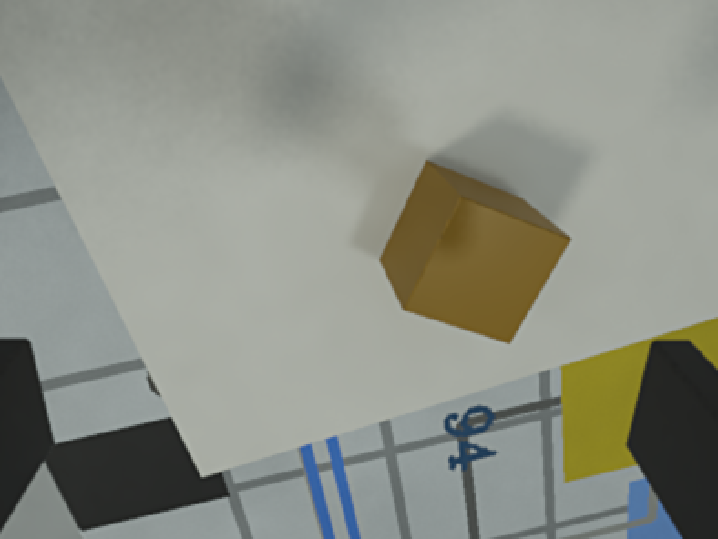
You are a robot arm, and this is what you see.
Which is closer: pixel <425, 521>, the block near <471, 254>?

the block near <471, 254>

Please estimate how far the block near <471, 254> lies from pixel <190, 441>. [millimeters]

103 millimeters

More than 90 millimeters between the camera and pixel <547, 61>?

yes

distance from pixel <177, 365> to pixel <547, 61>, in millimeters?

126 millimeters

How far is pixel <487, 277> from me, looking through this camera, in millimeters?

148 millimeters

